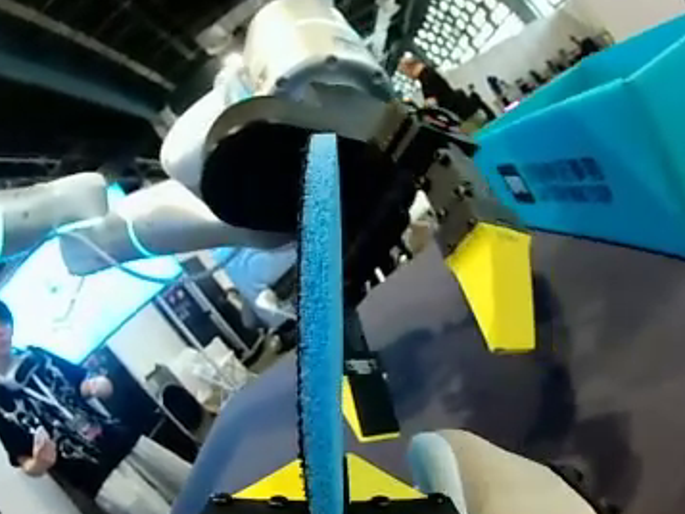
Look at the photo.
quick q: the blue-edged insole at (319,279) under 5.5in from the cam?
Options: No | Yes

Yes

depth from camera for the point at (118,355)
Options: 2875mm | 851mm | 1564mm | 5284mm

2875mm

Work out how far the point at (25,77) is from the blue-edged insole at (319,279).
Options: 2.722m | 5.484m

5.484m

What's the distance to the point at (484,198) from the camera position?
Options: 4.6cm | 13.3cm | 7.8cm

13.3cm

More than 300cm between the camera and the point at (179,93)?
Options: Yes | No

Yes

